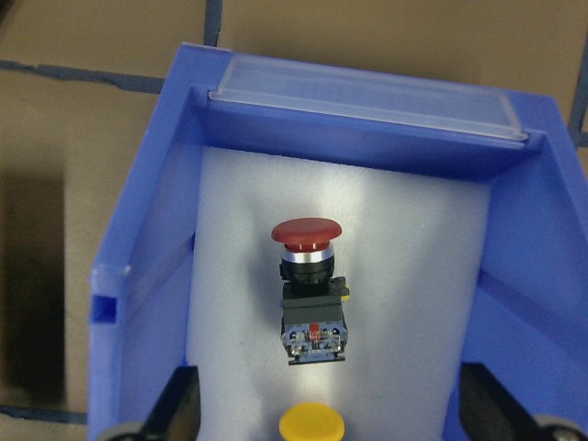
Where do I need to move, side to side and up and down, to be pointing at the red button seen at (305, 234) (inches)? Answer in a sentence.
Translate 0.3 in left and 1.7 in up.

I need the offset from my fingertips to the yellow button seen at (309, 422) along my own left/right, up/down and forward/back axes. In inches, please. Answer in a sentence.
I'd say 0.2 in left, 3.0 in down and 3.6 in forward.

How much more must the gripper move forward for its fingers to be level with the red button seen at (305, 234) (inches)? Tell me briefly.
Roughly 2.7 in ahead of the tips.

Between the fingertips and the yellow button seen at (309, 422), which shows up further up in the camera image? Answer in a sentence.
The fingertips are further up in the camera image.

